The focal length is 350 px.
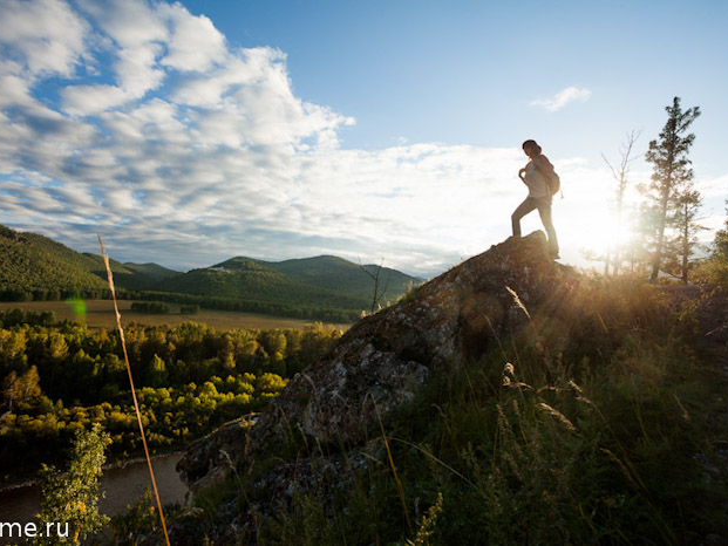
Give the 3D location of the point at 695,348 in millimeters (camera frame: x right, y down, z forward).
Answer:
(4972, 1147, 5493)

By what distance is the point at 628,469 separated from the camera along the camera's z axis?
2994 mm

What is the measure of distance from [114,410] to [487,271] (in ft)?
226

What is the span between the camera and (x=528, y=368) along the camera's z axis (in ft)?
17.4

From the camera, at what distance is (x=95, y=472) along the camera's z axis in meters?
21.0

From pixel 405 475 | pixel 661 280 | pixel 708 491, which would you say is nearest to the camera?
pixel 708 491

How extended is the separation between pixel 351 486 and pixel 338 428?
2036 mm

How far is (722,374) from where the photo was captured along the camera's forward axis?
4.77 m

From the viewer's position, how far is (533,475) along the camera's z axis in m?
2.39

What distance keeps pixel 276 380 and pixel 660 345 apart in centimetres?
7242

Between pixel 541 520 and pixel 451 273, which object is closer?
pixel 541 520

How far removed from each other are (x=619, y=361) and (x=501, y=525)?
3.69m

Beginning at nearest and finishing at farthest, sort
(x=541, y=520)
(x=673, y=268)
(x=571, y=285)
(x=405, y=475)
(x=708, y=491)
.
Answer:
(x=541, y=520) → (x=708, y=491) → (x=405, y=475) → (x=571, y=285) → (x=673, y=268)

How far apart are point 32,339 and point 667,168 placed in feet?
320

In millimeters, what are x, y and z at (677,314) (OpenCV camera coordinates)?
(5330, 722, 6225)

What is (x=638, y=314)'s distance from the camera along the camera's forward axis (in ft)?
21.7

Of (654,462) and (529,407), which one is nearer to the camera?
(654,462)

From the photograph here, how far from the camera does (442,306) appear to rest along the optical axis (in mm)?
7349

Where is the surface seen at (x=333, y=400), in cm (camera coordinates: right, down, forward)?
(-57, 233, 630)

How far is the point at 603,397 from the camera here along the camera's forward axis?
12.7 ft

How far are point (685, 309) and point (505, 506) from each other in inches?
243

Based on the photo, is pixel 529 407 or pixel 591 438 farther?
pixel 529 407

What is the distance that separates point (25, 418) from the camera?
47242 millimetres
